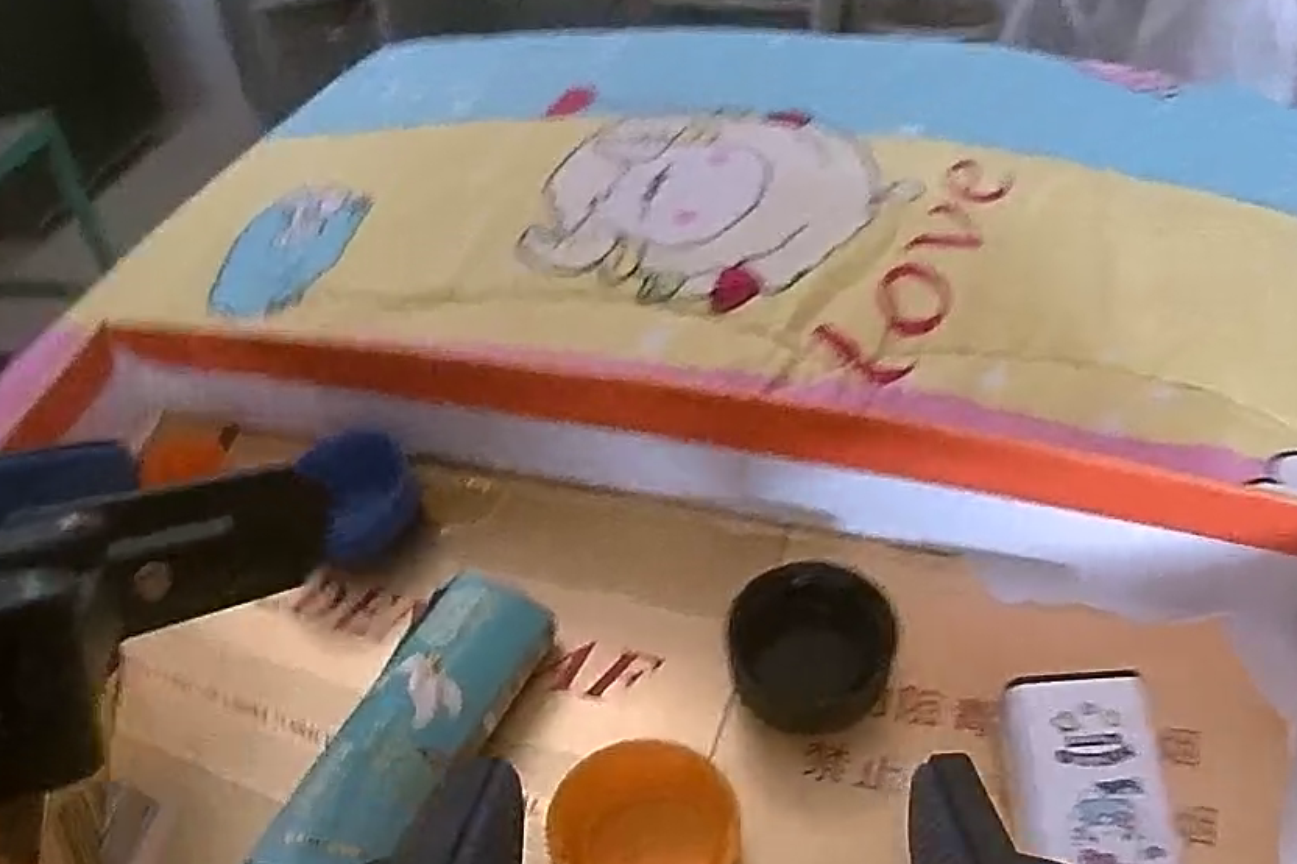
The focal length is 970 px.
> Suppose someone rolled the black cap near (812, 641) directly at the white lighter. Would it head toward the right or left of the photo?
Right
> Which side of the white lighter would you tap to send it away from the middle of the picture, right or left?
Left
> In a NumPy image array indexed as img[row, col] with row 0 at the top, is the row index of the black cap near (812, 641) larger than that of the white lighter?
No
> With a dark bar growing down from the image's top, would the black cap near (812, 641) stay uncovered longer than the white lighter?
No
